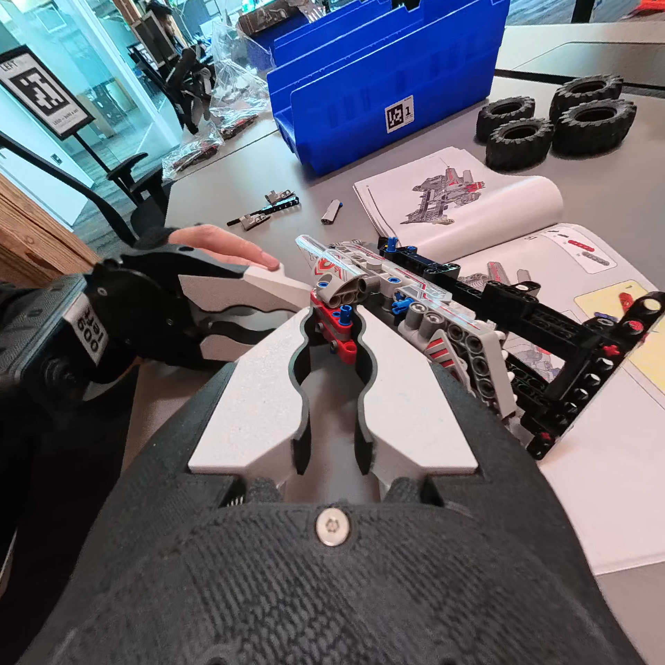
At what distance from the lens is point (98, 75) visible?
13.958 feet

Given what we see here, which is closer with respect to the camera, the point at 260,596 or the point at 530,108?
the point at 260,596

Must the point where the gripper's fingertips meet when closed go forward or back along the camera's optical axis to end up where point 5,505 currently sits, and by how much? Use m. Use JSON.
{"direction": "forward", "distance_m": 0.055}

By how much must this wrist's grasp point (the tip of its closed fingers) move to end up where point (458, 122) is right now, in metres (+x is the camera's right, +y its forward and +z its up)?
(0.170, 0.225, 0.269)

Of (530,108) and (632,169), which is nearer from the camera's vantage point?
(632,169)

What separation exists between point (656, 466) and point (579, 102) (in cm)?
34.4

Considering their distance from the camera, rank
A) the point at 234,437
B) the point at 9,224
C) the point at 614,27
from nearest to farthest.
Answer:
the point at 234,437, the point at 614,27, the point at 9,224

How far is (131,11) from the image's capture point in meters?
3.234

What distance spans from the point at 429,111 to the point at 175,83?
810 mm

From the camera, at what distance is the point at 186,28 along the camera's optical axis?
453.3cm

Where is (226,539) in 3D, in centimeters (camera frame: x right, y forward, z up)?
(-1.8, 4.8, -3.6)

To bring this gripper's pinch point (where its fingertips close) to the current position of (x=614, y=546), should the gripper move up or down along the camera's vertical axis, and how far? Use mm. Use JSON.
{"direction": "down", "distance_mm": 102}

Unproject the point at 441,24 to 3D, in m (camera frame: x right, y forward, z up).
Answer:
(0.123, 0.314, 0.347)

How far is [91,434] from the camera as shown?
0.243 m

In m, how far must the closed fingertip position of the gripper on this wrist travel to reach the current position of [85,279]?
0.158

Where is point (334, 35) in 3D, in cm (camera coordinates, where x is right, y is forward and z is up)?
(0.4, 65.4, 69.5)

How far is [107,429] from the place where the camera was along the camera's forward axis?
241 mm

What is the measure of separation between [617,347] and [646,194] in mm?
217

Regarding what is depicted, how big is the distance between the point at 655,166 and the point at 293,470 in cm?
35.6

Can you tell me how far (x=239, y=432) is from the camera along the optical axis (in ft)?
0.232

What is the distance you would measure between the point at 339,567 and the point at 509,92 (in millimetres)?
558

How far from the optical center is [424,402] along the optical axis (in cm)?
7.9

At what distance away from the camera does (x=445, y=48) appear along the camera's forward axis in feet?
1.092

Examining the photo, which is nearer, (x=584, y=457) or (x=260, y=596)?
(x=260, y=596)

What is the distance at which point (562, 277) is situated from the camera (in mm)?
190

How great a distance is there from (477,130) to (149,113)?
6.481 meters

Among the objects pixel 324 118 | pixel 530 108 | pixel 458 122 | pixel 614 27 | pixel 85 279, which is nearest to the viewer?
pixel 85 279
